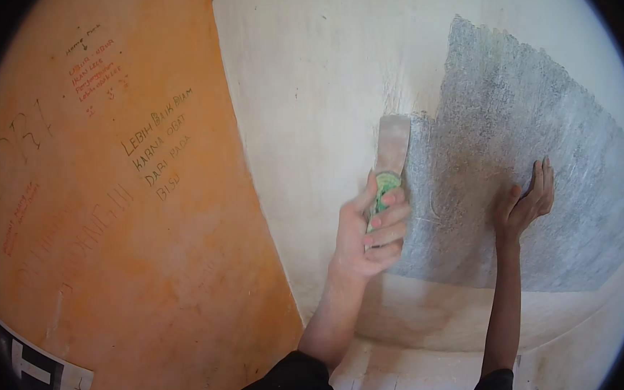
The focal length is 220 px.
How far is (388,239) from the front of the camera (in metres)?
0.237

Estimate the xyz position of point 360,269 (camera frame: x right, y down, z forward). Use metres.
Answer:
(0.060, 0.092, 0.259)

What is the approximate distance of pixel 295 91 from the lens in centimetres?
28.2

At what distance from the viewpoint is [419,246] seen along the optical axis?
0.414 metres

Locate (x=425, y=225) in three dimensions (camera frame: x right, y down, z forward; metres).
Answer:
(0.211, 0.055, 0.372)

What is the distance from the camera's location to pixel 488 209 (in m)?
0.293

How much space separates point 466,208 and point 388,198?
7.35 inches

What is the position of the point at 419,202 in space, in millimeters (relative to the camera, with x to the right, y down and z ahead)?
(181, 12, 343)

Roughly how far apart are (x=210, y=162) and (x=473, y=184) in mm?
405

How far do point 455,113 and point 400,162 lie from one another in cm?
10.3

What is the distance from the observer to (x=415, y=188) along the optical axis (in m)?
0.327

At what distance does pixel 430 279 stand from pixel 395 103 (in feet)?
1.443

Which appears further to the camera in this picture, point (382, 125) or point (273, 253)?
point (273, 253)

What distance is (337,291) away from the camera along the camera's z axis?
0.286 m

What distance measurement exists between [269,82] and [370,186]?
0.652 feet

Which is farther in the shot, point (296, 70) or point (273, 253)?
point (273, 253)

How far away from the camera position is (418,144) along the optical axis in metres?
0.277

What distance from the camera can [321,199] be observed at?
413 millimetres

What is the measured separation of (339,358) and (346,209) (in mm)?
285

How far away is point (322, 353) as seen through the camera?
1.011 feet
